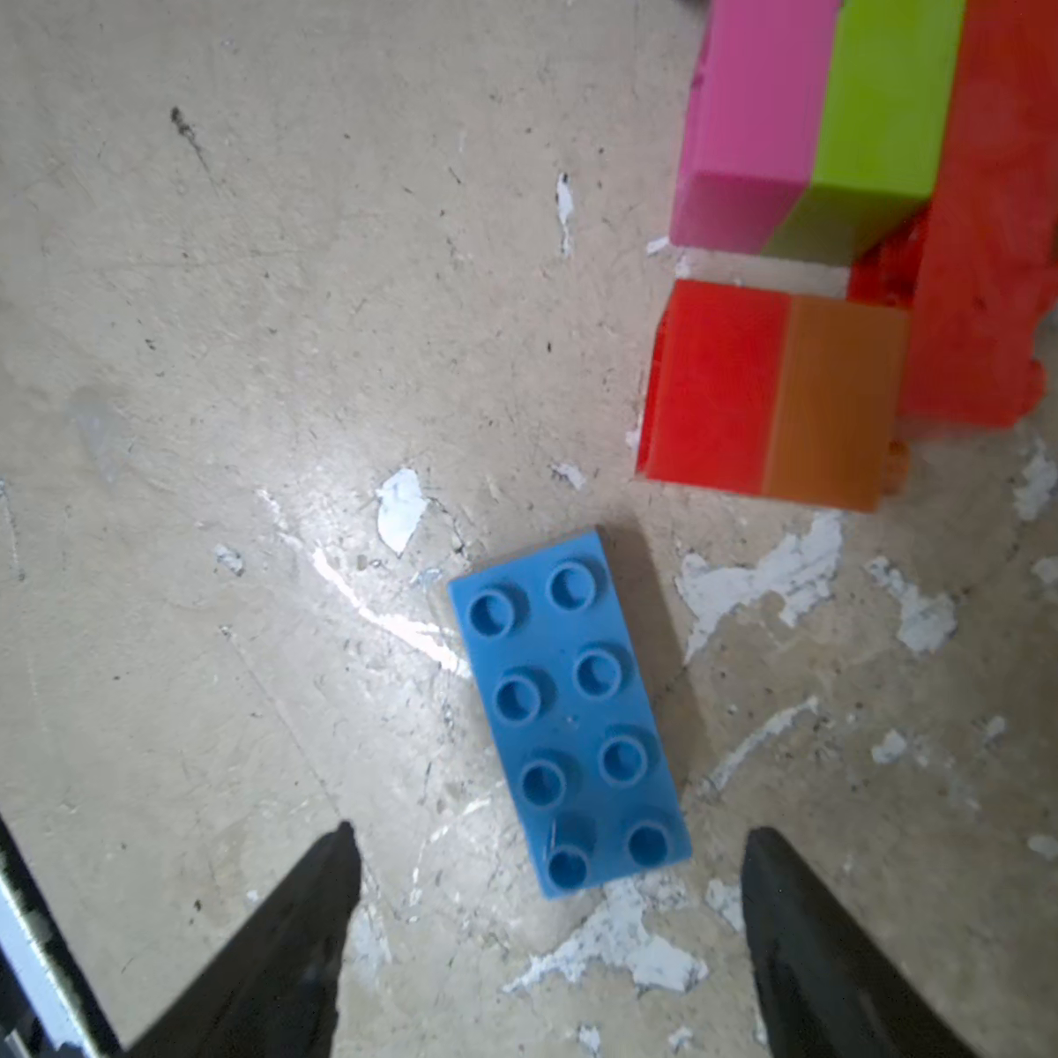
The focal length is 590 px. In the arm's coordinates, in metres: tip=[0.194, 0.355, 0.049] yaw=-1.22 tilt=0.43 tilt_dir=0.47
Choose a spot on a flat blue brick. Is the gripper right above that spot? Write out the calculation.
Flat blue brick: pixel (568, 715)
Spot straight below the gripper: (553, 804)
Offset right in the image ≈ 0.002 m
Offset up in the image ≈ 0.015 m
Image right, in the arm's axes = (cos(yaw), sin(yaw)) = (cos(-1.22), sin(-1.22)) = (0.344, -0.939)
Image up, in the arm's axes = (-sin(yaw), cos(yaw)) = (0.939, 0.344)
Move = offset right × image right + offset up × image up = 0.002 × (0.344, -0.939) + 0.015 × (0.939, 0.344) = (0.015, 0.003) m
Target = tip + move = (0.194, 0.355) + (0.015, 0.003) = (0.209, 0.358) m
Length of the move = √(0.015² + 0.003²) = 0.015 m
Lined up (within 0.02 m)? 0.015 < 0.02, so yes
